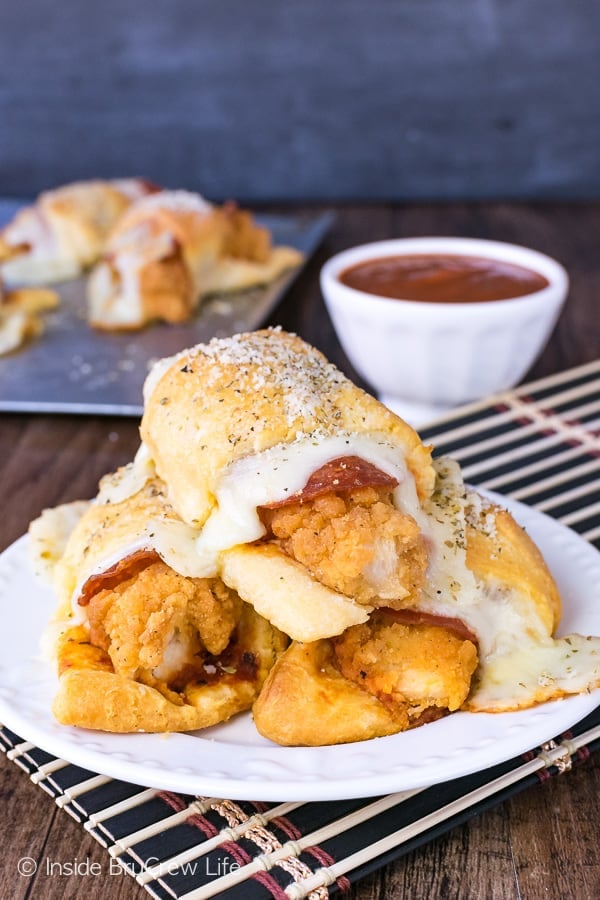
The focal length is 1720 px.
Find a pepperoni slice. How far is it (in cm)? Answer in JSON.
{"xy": [338, 480], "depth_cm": 45.9}
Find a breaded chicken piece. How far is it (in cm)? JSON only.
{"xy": [355, 545], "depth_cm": 44.9}
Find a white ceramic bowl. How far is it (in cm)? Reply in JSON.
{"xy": [441, 333], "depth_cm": 68.3}
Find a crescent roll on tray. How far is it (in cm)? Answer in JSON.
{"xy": [178, 259], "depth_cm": 88.0}
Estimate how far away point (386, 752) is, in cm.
43.9
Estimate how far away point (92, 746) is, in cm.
44.2
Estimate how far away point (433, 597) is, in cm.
46.7
